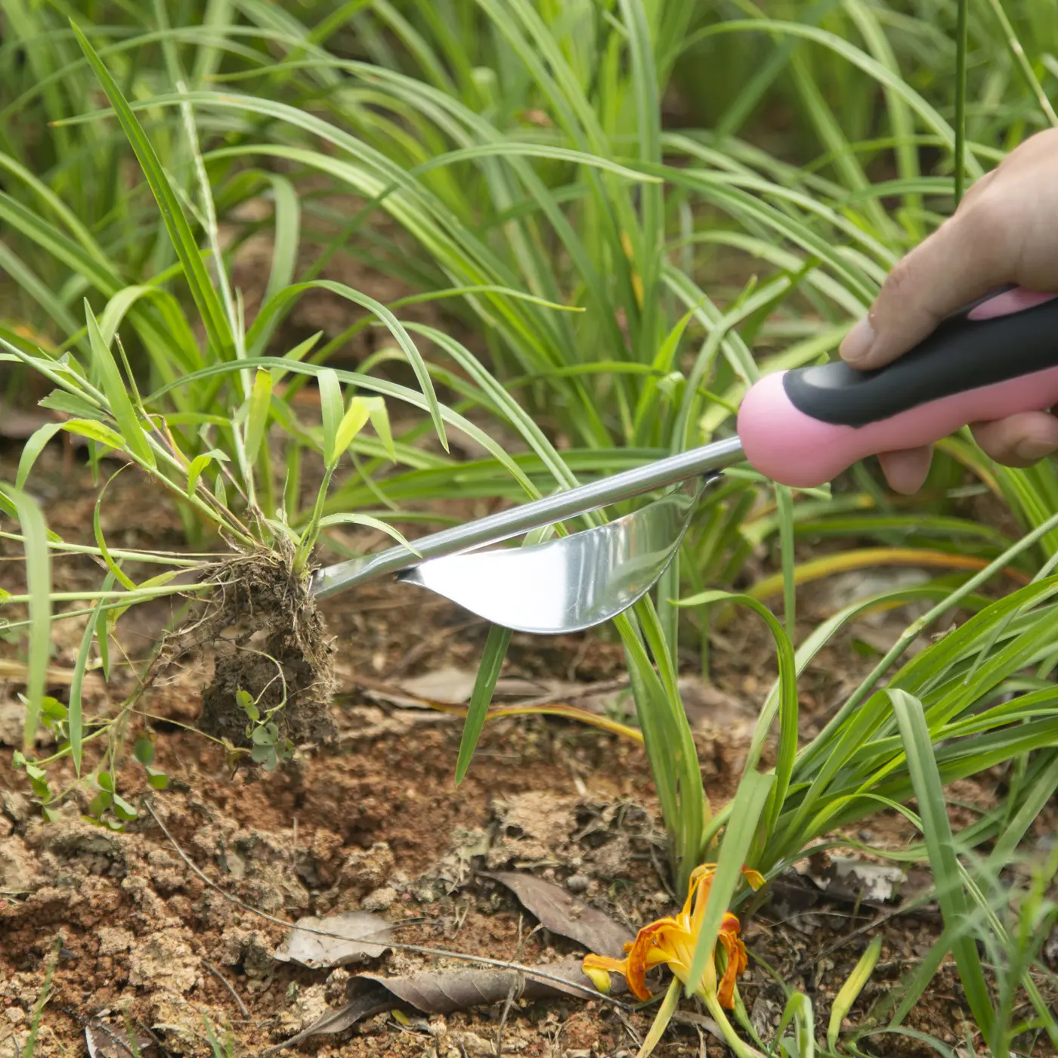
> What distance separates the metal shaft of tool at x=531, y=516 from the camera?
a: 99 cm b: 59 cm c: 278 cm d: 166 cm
b
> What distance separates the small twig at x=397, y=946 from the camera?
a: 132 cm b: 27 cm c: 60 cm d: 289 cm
c
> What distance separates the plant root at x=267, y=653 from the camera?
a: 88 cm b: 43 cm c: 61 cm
c
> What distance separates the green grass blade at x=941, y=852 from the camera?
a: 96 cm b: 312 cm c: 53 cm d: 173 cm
c
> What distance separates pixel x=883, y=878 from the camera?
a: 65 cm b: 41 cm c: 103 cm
a
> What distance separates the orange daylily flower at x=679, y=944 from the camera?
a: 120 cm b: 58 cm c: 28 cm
b
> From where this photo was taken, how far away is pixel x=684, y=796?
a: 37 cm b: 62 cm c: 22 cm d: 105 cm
b
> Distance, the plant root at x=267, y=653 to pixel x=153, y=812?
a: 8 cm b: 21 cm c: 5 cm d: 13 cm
a
